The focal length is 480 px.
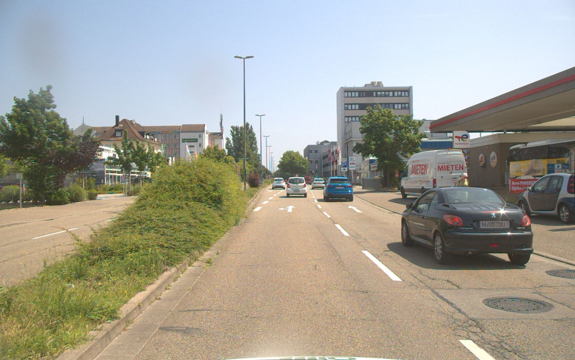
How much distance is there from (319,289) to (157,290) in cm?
216

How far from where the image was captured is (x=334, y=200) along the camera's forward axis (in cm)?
3174

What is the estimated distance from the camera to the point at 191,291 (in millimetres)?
6485

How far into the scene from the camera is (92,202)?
112 feet

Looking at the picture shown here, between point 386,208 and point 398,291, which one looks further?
point 386,208

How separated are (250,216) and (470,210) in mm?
12058

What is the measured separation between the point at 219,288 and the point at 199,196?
5.15m

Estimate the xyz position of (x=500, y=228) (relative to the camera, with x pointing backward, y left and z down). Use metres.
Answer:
(-7.18, -3.09, 0.72)

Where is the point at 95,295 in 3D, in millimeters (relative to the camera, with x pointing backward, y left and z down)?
(-4837, 1962, 1122)

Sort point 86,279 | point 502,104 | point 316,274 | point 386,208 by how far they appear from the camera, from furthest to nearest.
point 502,104, point 386,208, point 316,274, point 86,279

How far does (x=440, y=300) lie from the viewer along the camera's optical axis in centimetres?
613

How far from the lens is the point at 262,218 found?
58.7 ft

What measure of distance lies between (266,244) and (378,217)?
8.57 meters

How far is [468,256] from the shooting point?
7.88m

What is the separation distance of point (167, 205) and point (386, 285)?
5207 mm

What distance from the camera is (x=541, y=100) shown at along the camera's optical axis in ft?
86.9

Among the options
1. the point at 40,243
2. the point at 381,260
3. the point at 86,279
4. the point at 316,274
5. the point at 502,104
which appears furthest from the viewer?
the point at 502,104

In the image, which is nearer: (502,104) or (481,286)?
(481,286)

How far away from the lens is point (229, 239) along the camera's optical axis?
1189 cm

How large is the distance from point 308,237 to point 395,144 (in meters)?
36.6

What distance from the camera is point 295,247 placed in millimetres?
10744

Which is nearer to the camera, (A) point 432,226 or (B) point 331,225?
(A) point 432,226

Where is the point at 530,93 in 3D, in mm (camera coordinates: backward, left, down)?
(-25189, -12424, -4164)
